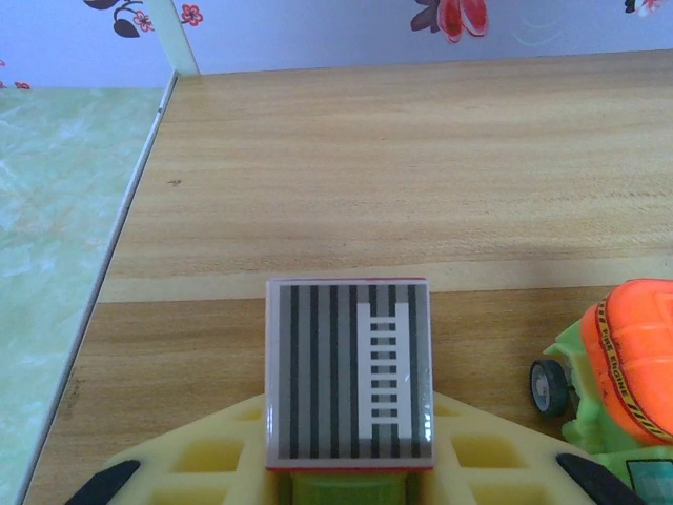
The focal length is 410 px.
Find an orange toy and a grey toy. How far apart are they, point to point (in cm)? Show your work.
Orange toy: at (631, 364), depth ≈ 7.2 cm
Grey toy: at (348, 384), depth ≈ 6.5 cm
Difference in the image plane ≈ 5.0 cm
Depth difference = 7.2 - 6.5 = 0.7 cm
Total distance = sqrt(difference in the image plane^2 + depth difference^2) = sqrt(5.0^2 + 0.7^2) = 5.0 cm
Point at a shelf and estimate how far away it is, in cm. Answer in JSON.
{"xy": [422, 179], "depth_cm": 14.4}
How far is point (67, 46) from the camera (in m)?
0.43
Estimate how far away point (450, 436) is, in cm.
7.0
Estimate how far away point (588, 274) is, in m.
0.12
